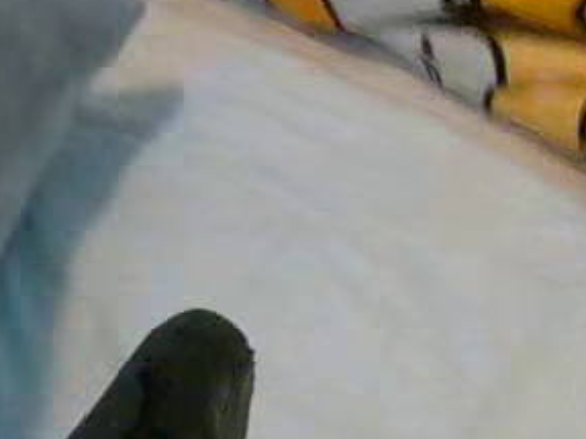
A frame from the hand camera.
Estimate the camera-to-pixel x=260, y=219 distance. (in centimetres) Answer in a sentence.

Pixel x=260, y=219 has a depth from the camera of 37.6 centimeters.

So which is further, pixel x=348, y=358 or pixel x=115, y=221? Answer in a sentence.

Between pixel x=348, y=358 and pixel x=115, y=221, the object deeper in the scene is pixel x=115, y=221.

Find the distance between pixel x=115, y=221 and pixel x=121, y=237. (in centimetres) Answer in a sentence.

Measured point to point, pixel x=115, y=221 and pixel x=121, y=237 are 1.2 centimeters apart.

